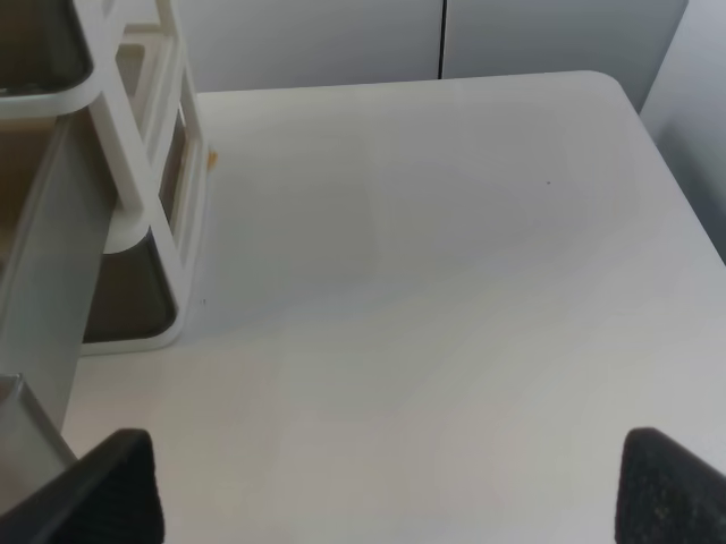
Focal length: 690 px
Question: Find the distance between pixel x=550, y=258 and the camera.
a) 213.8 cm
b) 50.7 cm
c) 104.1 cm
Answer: b

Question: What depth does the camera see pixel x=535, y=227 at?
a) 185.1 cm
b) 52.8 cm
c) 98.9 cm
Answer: b

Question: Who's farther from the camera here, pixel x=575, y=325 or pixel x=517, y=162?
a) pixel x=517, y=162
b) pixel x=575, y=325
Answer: a

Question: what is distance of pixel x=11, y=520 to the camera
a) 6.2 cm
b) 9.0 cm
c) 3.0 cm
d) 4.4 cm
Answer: b

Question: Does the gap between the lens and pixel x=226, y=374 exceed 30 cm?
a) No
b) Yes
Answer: b

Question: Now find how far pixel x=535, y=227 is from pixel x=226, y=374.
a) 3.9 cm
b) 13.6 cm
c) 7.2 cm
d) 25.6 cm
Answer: d

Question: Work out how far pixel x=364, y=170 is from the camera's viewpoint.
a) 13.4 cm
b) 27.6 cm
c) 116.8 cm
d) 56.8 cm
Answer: d

